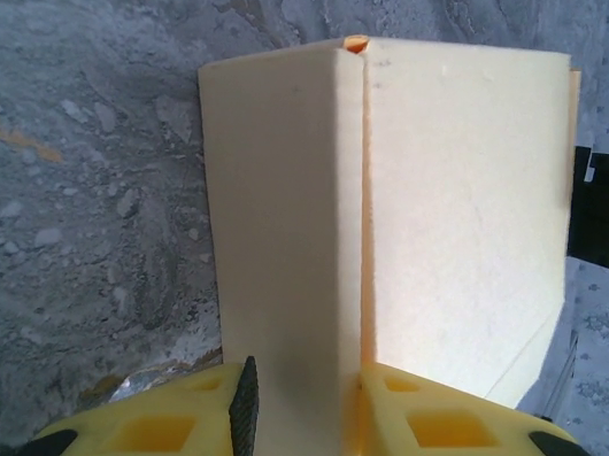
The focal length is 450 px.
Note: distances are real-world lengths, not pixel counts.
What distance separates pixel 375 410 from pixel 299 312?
24 mm

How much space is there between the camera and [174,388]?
3.01 inches

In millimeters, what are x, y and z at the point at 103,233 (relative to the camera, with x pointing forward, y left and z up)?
(86, 39, -1)

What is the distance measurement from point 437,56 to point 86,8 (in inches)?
2.67

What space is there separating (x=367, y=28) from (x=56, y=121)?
0.345 feet

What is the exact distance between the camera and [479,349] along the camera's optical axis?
13.5 centimetres

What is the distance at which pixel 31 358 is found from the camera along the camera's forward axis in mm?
78

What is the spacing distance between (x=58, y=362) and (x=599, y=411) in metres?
0.849

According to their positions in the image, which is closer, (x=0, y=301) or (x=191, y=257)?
(x=0, y=301)

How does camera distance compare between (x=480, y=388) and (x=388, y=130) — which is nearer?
(x=388, y=130)

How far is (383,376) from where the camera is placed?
82 millimetres

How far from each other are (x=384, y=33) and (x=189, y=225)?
3.97 inches

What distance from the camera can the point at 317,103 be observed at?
2.86 inches

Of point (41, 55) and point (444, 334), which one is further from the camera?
point (444, 334)

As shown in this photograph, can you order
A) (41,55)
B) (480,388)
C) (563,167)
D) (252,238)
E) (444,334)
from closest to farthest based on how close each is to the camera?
(41,55) → (252,238) → (444,334) → (480,388) → (563,167)

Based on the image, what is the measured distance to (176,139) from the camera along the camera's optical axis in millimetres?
95

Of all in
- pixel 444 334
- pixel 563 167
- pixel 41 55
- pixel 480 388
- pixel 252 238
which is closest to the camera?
pixel 41 55

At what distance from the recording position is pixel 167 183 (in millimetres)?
95

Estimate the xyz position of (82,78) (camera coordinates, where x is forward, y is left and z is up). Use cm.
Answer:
(7.8, 4.0, 2.7)

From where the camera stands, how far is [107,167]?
0.084 m

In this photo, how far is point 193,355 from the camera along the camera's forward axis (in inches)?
4.23

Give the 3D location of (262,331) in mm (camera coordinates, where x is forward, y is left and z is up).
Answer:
(97, 9, -22)

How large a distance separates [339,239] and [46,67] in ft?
0.187
